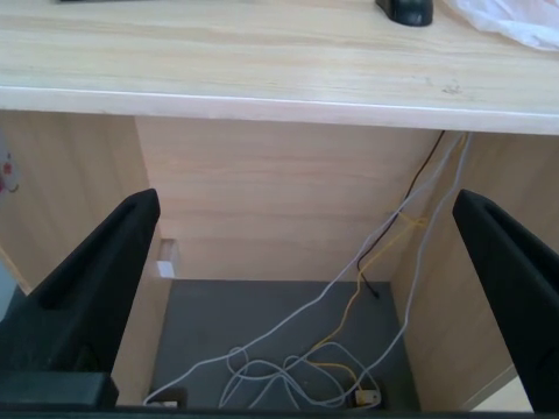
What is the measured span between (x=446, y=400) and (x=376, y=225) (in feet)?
1.516

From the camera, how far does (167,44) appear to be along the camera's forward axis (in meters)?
0.327

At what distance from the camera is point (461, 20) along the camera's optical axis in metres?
0.396

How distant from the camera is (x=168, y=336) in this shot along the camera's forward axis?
1079mm

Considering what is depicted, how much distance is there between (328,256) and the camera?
1.150 metres

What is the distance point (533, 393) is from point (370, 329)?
3.645 feet

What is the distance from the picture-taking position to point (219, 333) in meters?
1.092

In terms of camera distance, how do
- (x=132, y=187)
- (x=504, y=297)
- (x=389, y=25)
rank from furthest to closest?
(x=132, y=187) > (x=389, y=25) > (x=504, y=297)

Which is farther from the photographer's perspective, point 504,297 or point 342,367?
point 342,367

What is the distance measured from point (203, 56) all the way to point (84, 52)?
0.098m

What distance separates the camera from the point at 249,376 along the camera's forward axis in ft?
3.369

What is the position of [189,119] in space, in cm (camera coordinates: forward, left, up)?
(79.9, 18.9, 18.6)

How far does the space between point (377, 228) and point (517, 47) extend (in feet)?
2.402

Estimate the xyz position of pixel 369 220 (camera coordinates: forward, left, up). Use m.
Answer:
(1.043, -0.245, -0.033)

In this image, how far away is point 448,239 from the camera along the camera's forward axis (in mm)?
898

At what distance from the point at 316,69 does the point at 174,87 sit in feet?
0.371

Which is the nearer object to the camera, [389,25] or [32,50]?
[32,50]

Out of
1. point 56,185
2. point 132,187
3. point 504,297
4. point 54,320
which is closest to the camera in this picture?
point 54,320

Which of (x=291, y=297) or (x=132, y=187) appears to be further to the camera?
(x=291, y=297)

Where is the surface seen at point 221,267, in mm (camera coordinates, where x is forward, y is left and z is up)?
(1171, 178, -181)

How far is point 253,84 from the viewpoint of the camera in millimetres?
294

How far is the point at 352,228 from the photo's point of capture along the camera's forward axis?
3.489 feet

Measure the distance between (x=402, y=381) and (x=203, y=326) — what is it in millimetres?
586
